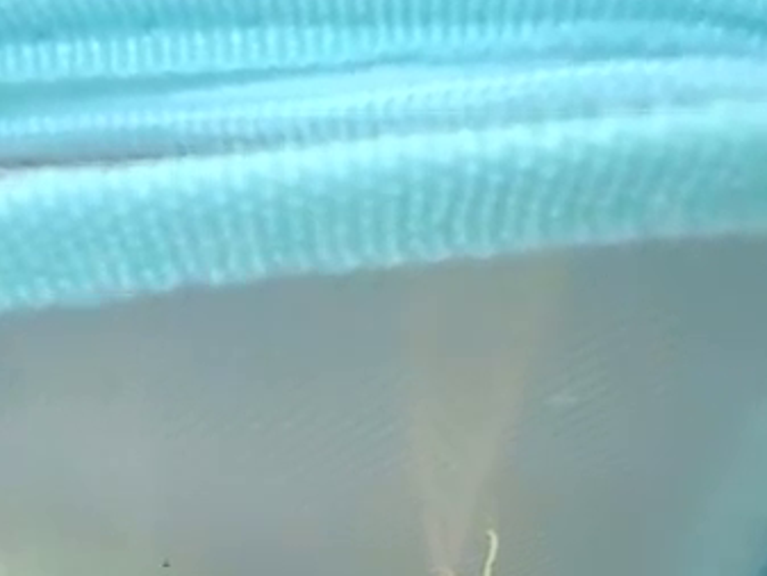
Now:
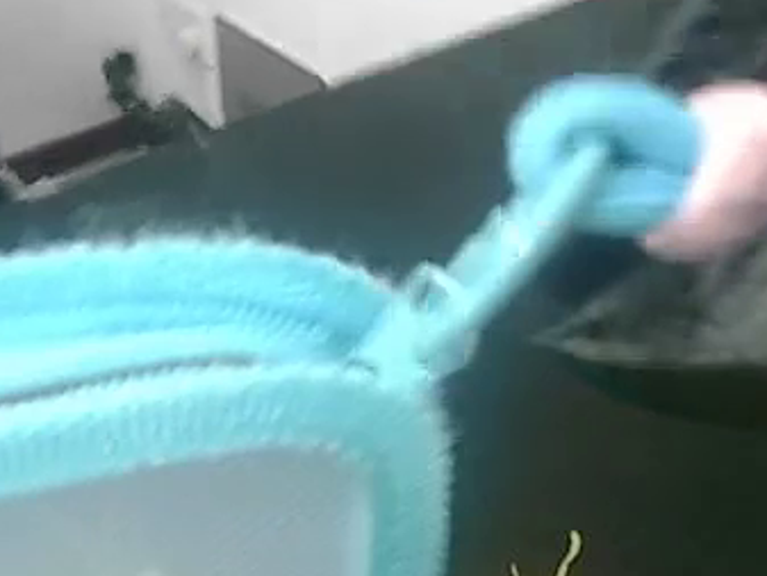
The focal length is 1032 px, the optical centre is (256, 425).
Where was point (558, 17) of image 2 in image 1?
out of view
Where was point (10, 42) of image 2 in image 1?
out of view
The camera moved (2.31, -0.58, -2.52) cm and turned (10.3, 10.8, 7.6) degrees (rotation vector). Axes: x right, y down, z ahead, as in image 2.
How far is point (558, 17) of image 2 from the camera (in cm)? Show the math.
In image 1: out of view, so can't triangulate
Depth: about 55.2 cm
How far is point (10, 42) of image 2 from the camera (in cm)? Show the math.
In image 1: out of view, so can't triangulate
Depth: about 165.1 cm
